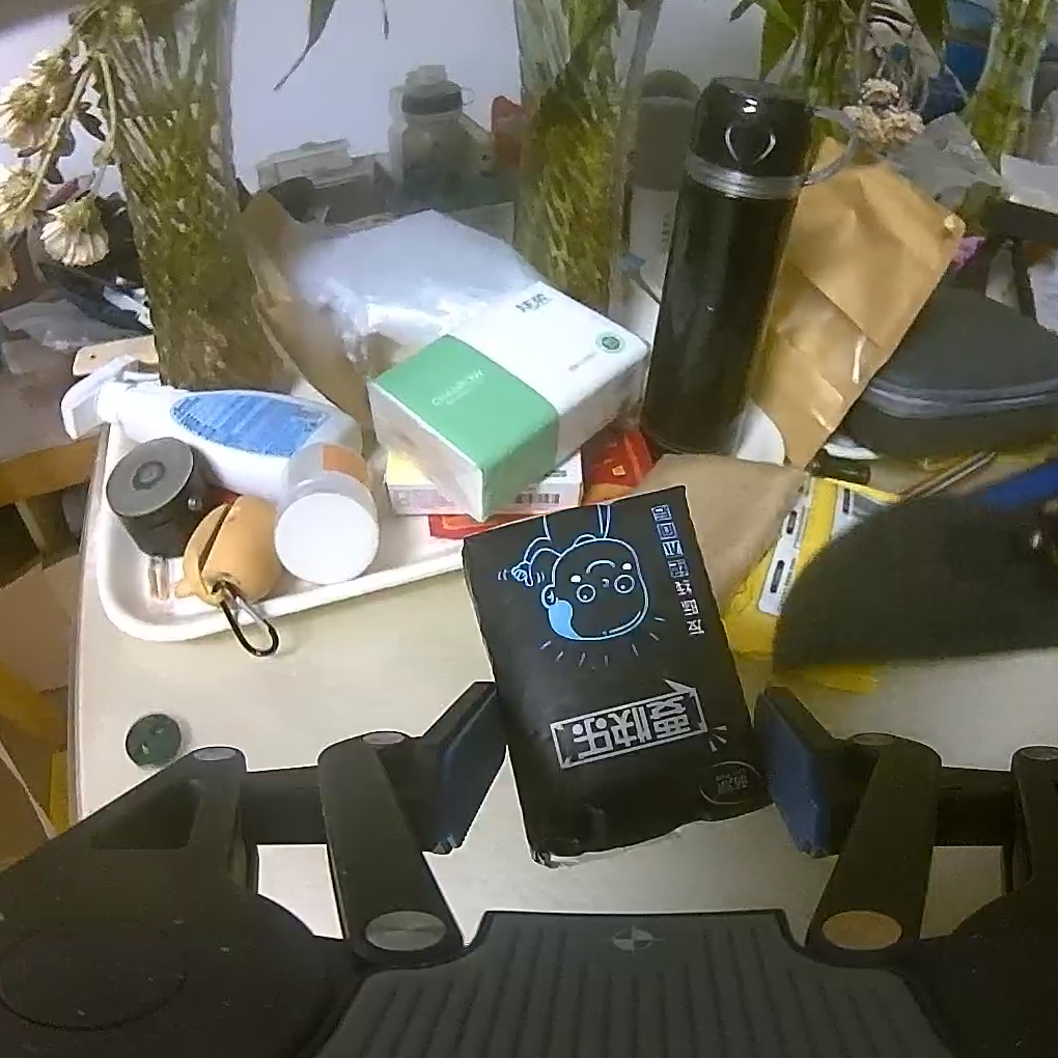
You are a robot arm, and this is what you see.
How far back from the lens is the black tissue pack? Answer in a sentence.
Answer:
It's 5.7 inches away.
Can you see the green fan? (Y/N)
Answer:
N.
Point to a green-and-white tissue box.
Answer:
(x=502, y=395)
Find the black thermos. Give the pixel, then the depth in inches.
Answer:
(x=722, y=269), 15.4 inches
Give the pixel coordinates of the white tray.
Answer:
(x=149, y=602)
